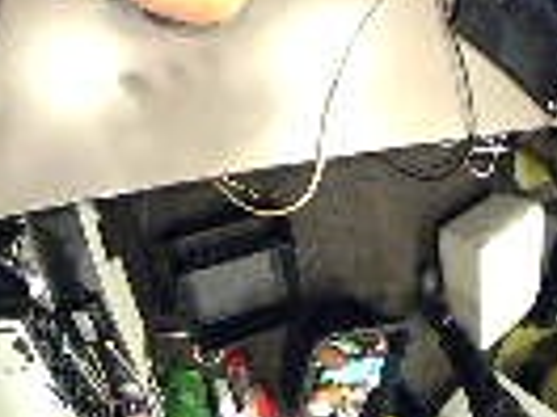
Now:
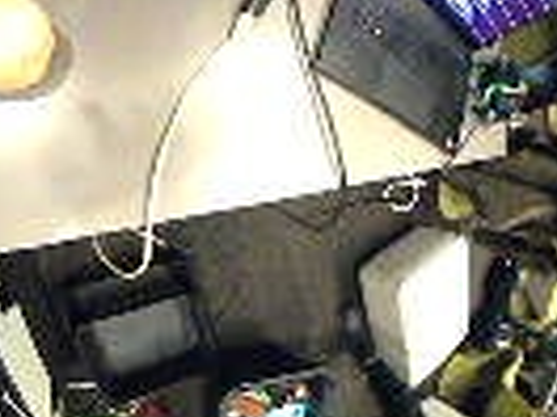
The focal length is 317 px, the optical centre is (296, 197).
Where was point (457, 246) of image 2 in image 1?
[533, 213]
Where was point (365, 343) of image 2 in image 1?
[439, 304]
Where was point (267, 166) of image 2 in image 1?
[415, 112]
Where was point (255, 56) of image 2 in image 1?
[404, 10]
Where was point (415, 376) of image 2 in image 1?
[485, 341]
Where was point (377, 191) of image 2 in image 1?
[461, 156]
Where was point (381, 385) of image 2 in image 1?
[451, 347]
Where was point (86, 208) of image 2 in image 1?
[264, 141]
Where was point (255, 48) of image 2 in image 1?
[405, 2]
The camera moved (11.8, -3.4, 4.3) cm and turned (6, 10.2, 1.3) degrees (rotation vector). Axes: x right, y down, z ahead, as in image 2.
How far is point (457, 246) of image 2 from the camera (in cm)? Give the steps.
Match in image 1: (533, 213)
Lens distortion: too large to triangulate
Depth by eye: about 130.2 cm
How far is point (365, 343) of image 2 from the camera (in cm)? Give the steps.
Match in image 1: (439, 304)
Lens distortion: too large to triangulate
Depth by eye: about 134.6 cm
